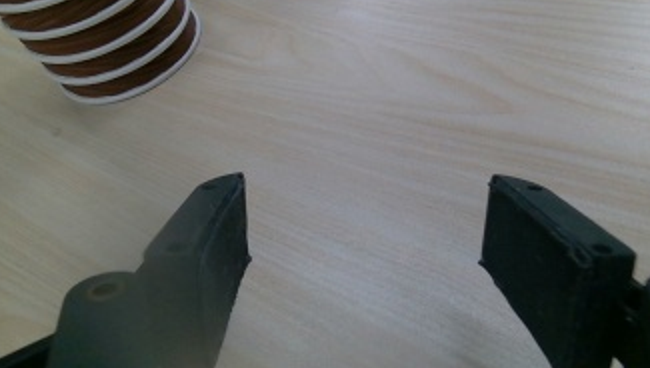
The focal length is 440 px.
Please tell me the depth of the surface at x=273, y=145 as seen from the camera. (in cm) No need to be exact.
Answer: Roughly 19cm
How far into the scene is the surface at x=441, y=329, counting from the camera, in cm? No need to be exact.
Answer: Roughly 14cm
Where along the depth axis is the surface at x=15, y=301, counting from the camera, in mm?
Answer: Roughly 174mm
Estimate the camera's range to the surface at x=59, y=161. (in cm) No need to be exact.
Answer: Roughly 21cm
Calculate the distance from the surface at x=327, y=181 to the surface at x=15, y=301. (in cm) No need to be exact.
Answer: Roughly 13cm
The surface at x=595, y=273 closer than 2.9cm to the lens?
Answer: No
